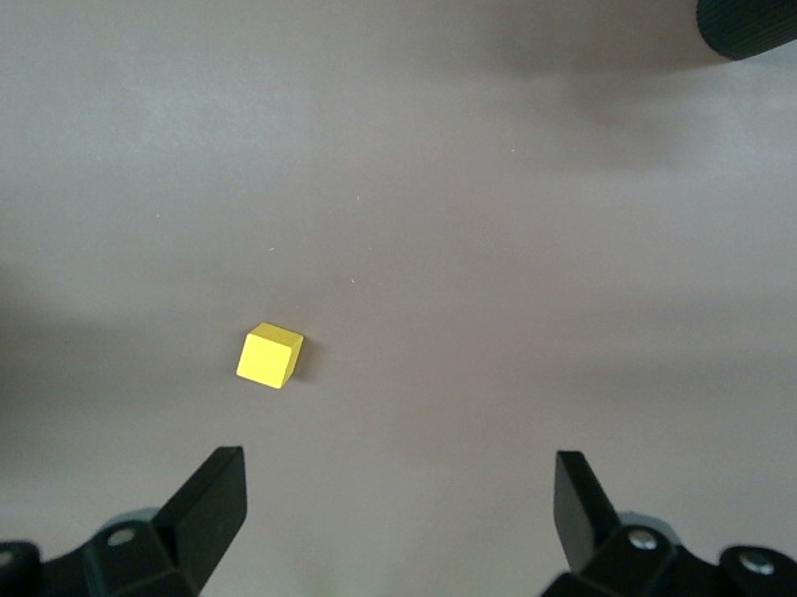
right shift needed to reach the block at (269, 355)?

nope

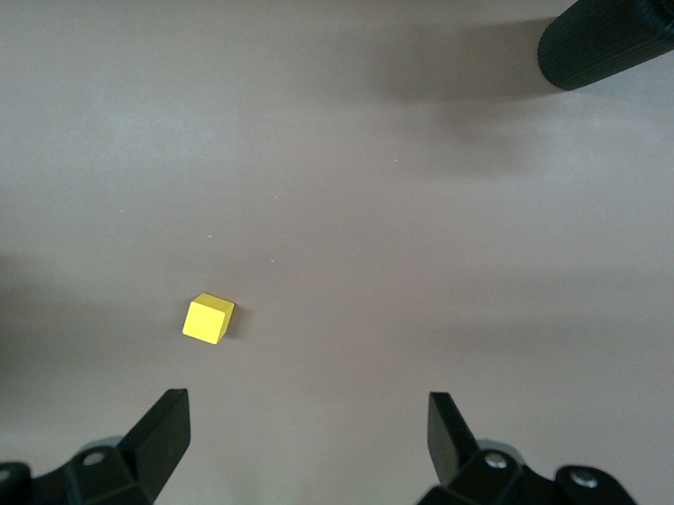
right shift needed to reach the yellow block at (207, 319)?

nope

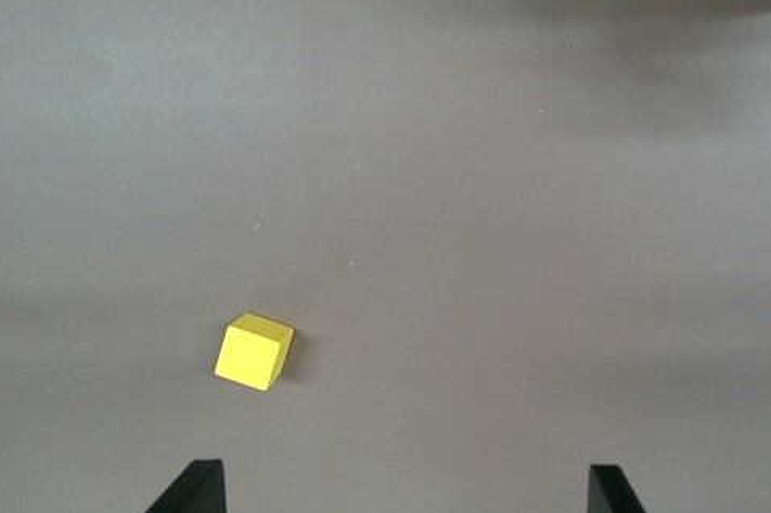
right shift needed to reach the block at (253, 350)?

nope

